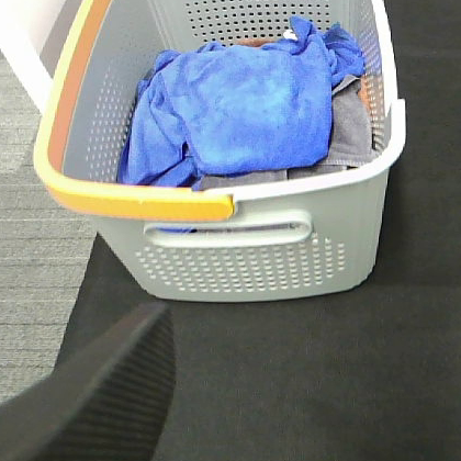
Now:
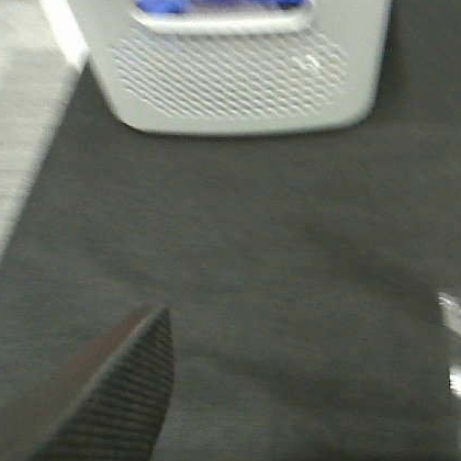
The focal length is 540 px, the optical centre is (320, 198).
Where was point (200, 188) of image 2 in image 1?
[214, 359]
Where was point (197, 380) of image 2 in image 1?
out of view
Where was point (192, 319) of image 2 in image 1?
out of view
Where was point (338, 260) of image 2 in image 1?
[339, 443]
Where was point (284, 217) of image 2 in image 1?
[290, 393]
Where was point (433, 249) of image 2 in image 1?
[428, 432]
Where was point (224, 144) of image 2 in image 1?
[237, 309]
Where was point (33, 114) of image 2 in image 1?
hidden
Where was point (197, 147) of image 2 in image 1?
[212, 313]
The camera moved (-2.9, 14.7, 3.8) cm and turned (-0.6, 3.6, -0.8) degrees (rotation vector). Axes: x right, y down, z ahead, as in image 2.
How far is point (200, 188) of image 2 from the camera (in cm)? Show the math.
Match in image 1: (214, 359)
Lens distortion: small
Without the rotation = (214, 359) rotated by (0.6, -3.6, 0.8) degrees = (176, 353)
Parallax in y = 353 - 188 = 165 px
Pixels from centre = 353 - 198 = 155 px
Depth = (focal length * move down - pixels from centre * move ahead) / parallax = (540 * 14.7 - 155 * 3.8) / 165 = (7938 - 589) / 165 = 7349 / 165 = 44.5 cm
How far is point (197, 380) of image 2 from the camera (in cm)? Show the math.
Match in image 1: out of view, so can't triangulate
Depth ~ 35.4 cm
